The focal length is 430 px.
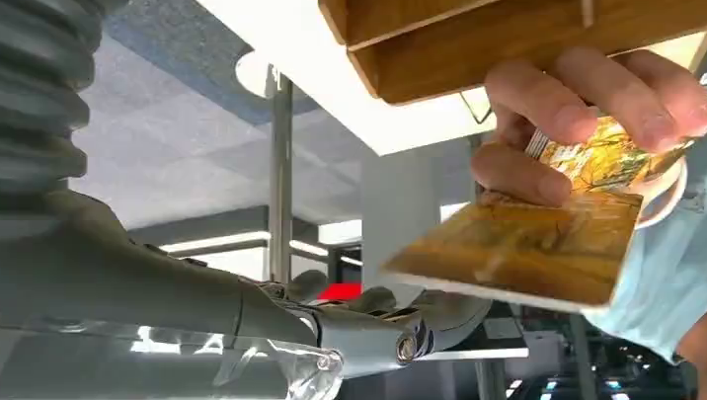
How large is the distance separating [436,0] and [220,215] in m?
3.540

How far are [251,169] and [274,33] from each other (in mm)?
2408

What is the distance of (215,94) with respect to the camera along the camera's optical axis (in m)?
1.891

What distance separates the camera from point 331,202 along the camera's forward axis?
132.32 inches

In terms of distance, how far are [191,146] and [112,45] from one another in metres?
0.843

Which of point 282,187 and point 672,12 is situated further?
point 282,187

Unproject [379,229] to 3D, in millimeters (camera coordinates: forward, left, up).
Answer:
(1106, -69, -76)

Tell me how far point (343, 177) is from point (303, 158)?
0.394 m

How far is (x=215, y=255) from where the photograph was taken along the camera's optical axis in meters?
3.354

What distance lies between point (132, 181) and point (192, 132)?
36.00 inches

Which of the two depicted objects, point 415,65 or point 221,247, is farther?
point 221,247

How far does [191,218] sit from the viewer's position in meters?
3.665

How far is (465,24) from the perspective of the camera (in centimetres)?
19.9

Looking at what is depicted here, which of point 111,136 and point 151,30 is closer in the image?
point 151,30

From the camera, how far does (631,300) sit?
60.5cm

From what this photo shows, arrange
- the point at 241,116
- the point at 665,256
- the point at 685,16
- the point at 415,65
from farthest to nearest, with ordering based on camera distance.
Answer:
the point at 241,116 → the point at 665,256 → the point at 415,65 → the point at 685,16

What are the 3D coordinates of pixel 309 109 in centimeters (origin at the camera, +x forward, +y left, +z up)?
(201.7, 20.5, 42.9)

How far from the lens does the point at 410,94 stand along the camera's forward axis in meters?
0.210

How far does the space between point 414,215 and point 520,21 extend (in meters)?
0.931

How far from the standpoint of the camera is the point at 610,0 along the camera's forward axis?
0.540 feet

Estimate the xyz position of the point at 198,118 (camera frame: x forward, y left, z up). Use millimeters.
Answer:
(2083, 742, 397)

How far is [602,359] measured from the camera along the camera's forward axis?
3.250 metres

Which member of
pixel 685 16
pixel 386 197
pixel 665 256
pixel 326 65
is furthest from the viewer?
pixel 386 197
